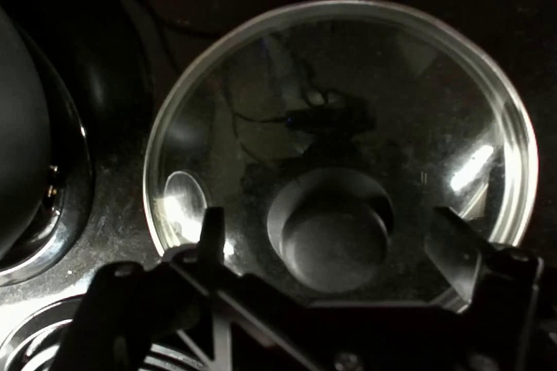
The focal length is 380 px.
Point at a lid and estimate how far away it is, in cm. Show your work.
Pixel: (343, 122)
Edge pixels: (148, 146), (536, 153)
Size in pixels = √((536 - 148)² + (153 - 146)²) = 388 px
Actual size ≈ 20.2 cm
Depth = focal length · actual size / size in pixels = 380 · 20.2 / 388 = 19.8 cm
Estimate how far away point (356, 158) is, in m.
0.20
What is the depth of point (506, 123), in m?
0.19
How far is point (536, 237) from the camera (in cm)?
21.0
